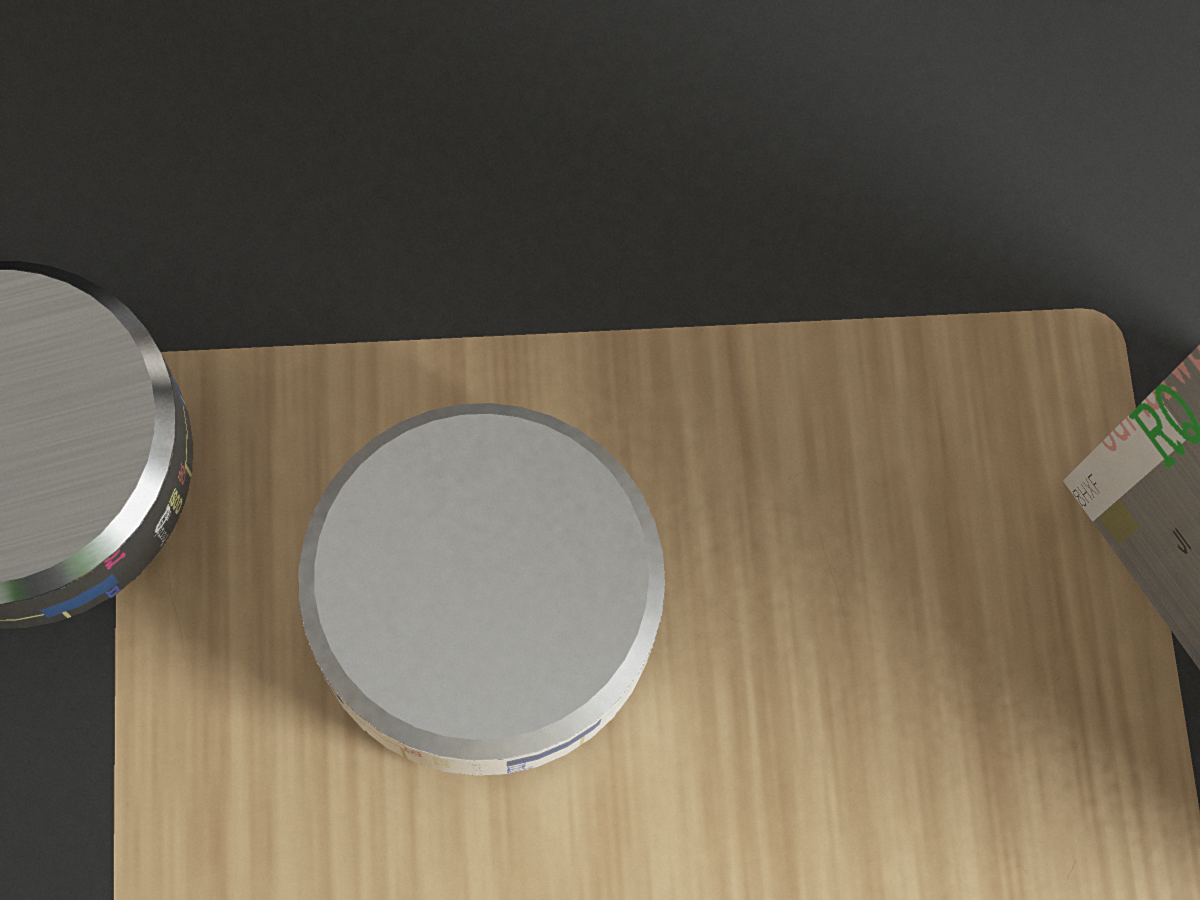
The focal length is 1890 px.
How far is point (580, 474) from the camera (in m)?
0.442
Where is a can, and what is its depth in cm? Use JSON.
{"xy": [482, 588], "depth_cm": 43.3}
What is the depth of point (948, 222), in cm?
50.4
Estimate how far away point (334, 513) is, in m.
0.437
